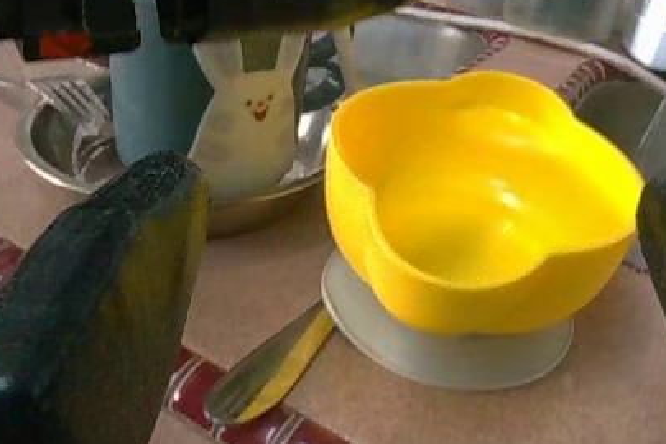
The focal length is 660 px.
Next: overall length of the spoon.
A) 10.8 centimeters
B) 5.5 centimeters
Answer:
B
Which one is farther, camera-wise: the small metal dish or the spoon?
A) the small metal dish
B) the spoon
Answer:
A
